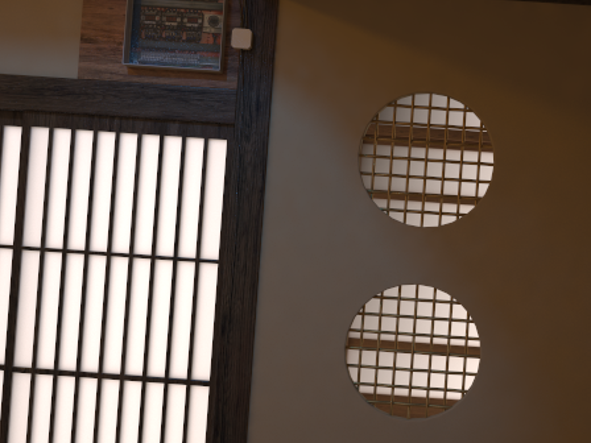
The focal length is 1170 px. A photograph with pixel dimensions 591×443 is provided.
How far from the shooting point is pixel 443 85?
3.60m

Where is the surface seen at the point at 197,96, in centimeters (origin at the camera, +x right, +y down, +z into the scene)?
(-30, -39, 368)

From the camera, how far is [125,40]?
3.68 m

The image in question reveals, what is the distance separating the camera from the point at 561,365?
3.52m

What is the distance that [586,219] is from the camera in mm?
3528

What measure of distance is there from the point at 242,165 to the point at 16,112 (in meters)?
0.74

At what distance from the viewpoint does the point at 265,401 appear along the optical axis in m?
3.63

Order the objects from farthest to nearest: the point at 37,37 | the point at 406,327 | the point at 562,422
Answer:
the point at 406,327 → the point at 37,37 → the point at 562,422

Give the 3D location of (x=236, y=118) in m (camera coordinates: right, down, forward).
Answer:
(-0.18, -0.32, 3.67)

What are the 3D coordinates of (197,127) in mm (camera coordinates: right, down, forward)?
(-302, -293, 3703)

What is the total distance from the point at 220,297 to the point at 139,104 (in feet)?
2.13

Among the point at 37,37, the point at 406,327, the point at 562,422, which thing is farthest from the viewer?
the point at 406,327

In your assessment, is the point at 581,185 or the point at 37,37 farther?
the point at 37,37

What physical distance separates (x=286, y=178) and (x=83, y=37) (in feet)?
2.52

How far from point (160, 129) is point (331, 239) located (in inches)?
25.0

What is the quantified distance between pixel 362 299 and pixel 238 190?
511 mm

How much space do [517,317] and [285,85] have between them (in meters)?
1.02

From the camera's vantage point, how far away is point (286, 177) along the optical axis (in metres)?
3.65

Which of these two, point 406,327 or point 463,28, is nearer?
point 463,28

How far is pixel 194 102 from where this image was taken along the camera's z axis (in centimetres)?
368

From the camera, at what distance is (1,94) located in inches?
148

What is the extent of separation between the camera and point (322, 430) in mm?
3606

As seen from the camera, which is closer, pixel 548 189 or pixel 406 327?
pixel 548 189
